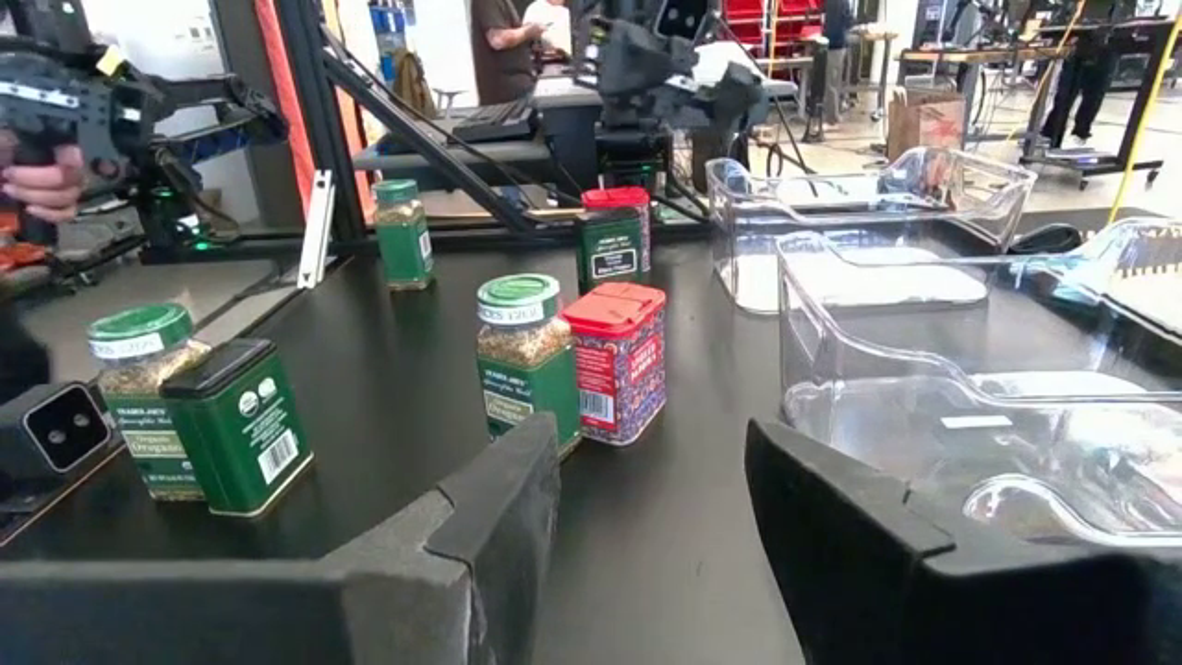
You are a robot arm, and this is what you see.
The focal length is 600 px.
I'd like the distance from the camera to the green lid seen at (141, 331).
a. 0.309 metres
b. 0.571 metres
a. 0.309 metres
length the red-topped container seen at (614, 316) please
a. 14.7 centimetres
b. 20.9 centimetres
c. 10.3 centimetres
c. 10.3 centimetres
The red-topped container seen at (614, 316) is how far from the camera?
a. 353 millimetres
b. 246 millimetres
a. 353 millimetres
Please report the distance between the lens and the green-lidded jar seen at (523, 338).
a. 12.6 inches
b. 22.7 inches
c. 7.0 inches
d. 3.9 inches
a. 12.6 inches
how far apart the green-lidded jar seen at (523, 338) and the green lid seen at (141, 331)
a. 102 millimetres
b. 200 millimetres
b. 200 millimetres
